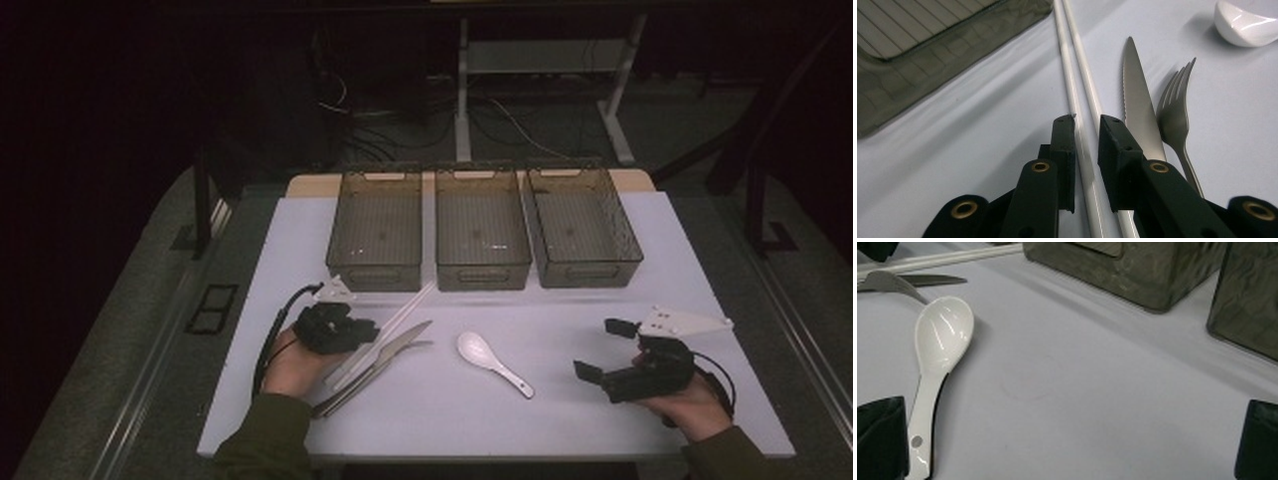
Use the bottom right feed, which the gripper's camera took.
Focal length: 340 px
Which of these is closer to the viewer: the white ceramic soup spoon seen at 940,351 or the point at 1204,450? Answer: The point at 1204,450.
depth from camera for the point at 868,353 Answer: 24.3 cm.
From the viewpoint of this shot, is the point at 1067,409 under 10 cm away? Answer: No.
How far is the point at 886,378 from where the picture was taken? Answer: 22.2 cm.
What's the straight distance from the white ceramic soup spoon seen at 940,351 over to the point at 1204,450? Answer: 16.8 cm.
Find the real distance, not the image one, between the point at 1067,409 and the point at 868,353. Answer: 16.0 cm.
